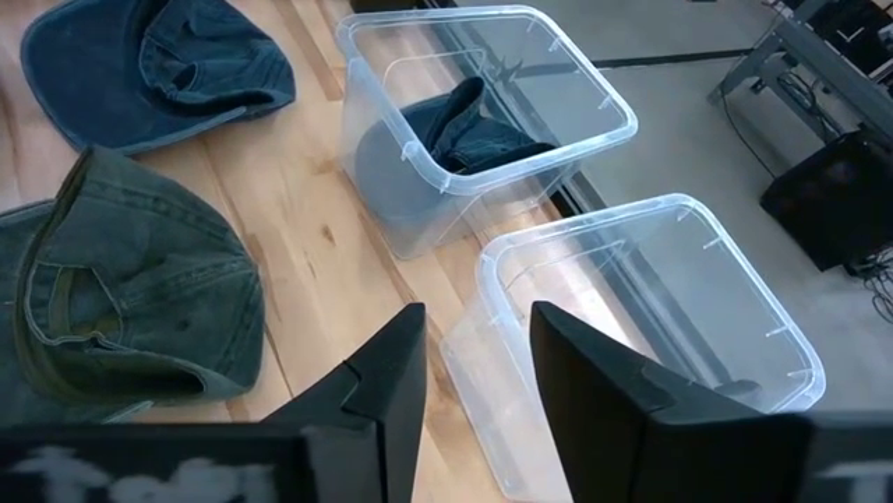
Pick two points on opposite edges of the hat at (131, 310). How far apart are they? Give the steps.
True size ≈ 16.9 cm
Edges: (131, 162), (131, 411)
Size in the image = 411 - 162 = 249 px
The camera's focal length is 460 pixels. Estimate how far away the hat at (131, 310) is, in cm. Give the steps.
Depth = focal length · true size / size in the image = 460 · 16.9 / 249 = 31.2 cm
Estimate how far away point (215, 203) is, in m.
0.410
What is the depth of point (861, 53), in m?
2.191
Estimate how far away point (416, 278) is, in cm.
44.2
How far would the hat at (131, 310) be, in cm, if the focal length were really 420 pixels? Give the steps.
Depth = focal length · true size / size in the image = 420 · 16.9 / 249 = 28.5 cm
